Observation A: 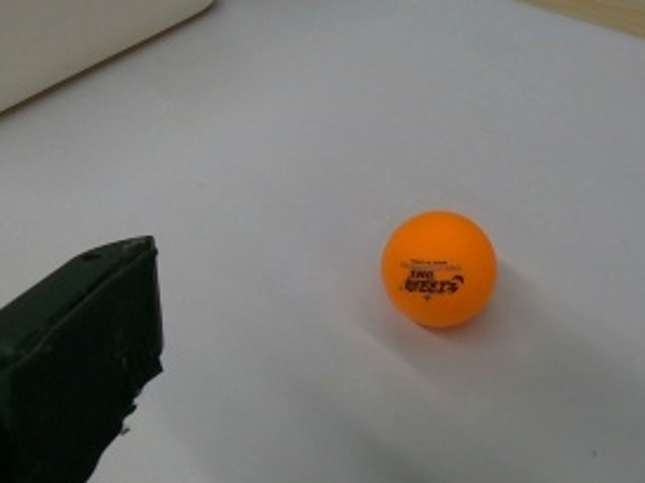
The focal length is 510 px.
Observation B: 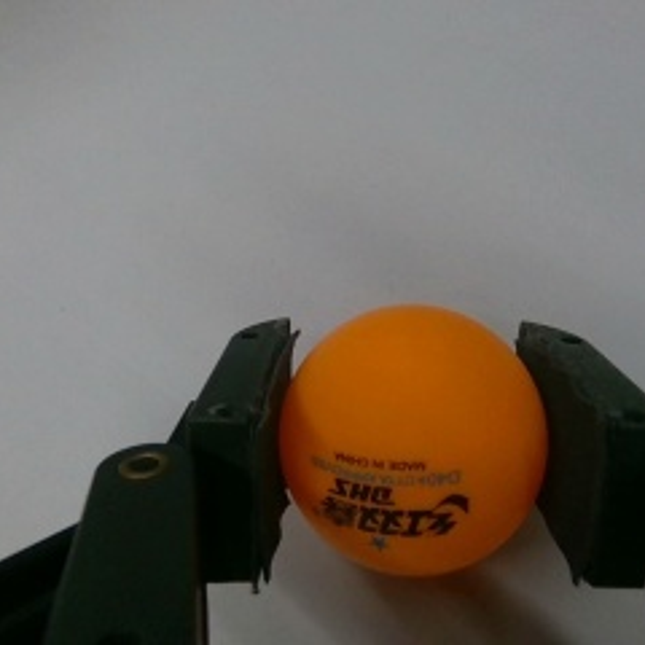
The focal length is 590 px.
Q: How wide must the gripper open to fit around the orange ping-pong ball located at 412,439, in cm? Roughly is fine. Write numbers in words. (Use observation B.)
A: three centimetres
